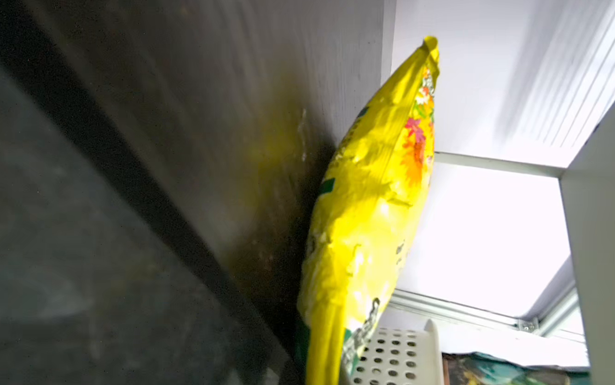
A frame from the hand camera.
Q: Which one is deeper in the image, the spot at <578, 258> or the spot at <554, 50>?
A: The spot at <554, 50>
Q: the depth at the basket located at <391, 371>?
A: About 9.0 inches
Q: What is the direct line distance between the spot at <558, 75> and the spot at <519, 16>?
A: About 3.6 inches
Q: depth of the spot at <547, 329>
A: About 26.1 inches
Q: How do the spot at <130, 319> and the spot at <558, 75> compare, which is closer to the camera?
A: The spot at <130, 319>
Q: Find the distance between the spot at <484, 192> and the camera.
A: About 20.9 inches
